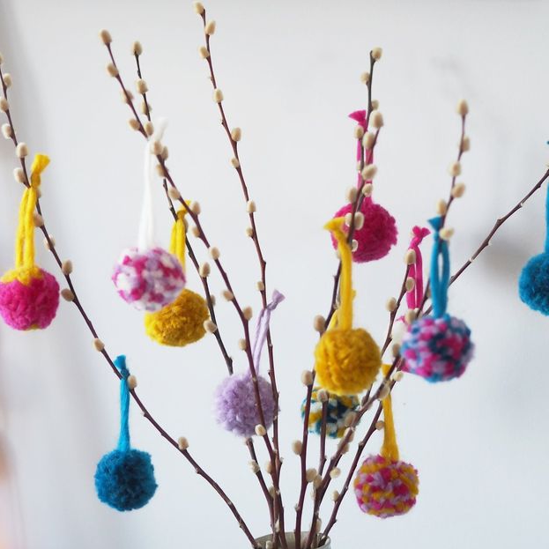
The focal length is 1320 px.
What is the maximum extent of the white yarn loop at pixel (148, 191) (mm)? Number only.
80

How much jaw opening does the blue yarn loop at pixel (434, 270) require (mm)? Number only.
11

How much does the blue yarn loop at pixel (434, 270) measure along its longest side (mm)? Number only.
55

